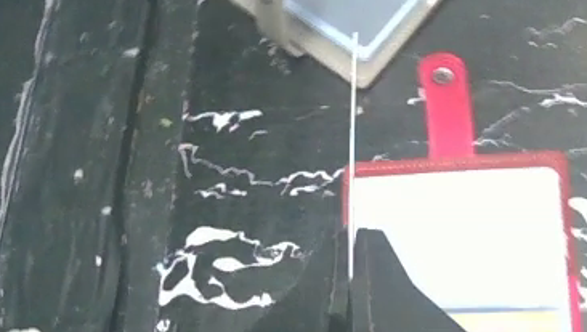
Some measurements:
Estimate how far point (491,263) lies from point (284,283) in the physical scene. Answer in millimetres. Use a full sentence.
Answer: Point (491,263) lies at a distance from point (284,283) of about 99 mm.
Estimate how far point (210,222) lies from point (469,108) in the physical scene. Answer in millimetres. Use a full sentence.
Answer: Point (210,222) lies at a distance from point (469,108) of about 141 mm.
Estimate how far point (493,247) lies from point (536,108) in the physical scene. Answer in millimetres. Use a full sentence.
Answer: Point (493,247) lies at a distance from point (536,108) of about 75 mm.
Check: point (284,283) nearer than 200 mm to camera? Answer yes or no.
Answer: No
